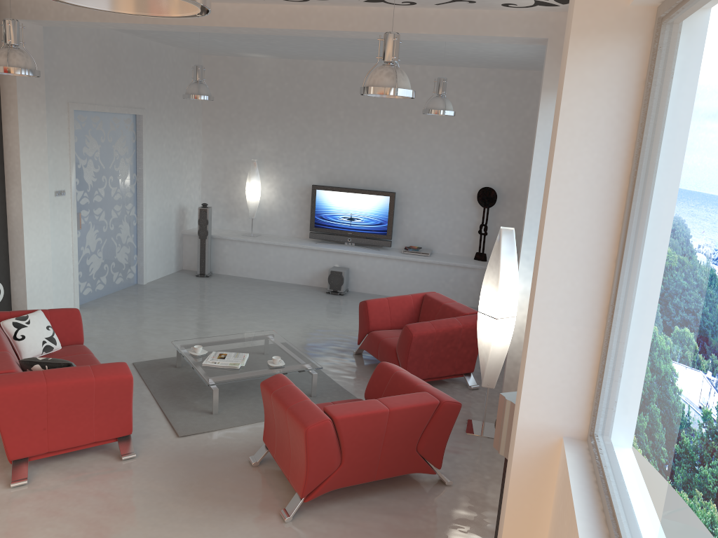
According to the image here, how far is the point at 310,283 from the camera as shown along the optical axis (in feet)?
32.5

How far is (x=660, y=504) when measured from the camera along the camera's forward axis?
5.42 feet

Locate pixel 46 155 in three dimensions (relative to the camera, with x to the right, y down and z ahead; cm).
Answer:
(-341, -124, 679)

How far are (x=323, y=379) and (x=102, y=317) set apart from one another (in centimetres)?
318

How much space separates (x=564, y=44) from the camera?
2.73 meters

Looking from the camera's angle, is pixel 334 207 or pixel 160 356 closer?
pixel 160 356

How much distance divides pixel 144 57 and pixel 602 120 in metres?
7.71

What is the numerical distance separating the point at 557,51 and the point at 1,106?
17.8 feet

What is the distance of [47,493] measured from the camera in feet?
13.4

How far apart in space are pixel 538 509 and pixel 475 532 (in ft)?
4.19

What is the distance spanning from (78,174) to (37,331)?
3072 mm

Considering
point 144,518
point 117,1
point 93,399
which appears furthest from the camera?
point 93,399

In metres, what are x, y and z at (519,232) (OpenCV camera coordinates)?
(2.48, -0.57, 9.57)

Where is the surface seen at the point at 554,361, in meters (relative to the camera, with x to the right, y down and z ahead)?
(0.85, 0.40, 2.71)

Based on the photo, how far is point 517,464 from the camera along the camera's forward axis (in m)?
2.84

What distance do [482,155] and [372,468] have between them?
6.41 metres

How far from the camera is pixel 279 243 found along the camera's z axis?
9856 millimetres

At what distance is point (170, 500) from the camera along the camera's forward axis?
4.10m

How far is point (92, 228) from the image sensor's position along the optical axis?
8152 millimetres

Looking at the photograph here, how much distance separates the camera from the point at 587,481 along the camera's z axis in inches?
94.8

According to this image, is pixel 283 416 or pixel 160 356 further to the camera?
pixel 160 356

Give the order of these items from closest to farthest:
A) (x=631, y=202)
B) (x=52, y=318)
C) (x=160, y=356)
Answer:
(x=631, y=202) < (x=52, y=318) < (x=160, y=356)

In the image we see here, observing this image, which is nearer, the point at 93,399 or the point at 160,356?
the point at 93,399
